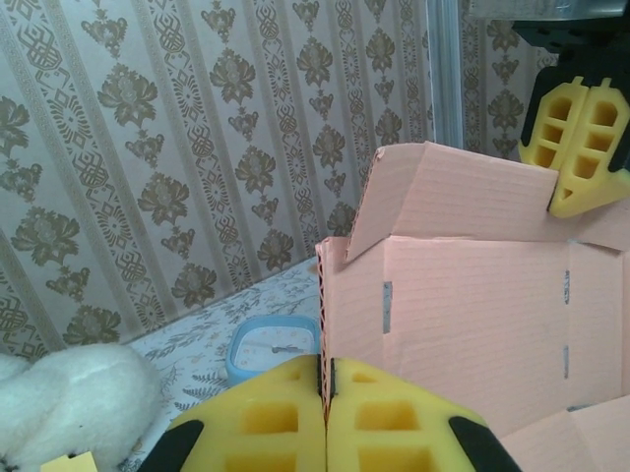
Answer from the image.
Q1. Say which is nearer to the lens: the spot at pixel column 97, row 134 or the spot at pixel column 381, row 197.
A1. The spot at pixel column 381, row 197.

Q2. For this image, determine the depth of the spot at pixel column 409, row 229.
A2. Around 147 millimeters.

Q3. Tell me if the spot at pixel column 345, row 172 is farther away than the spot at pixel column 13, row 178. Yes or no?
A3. Yes.

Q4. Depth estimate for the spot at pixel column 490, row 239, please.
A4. Around 180 millimeters.

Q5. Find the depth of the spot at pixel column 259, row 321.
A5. Around 415 millimeters.

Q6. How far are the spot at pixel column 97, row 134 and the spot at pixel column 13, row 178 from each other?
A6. Around 101 millimeters.

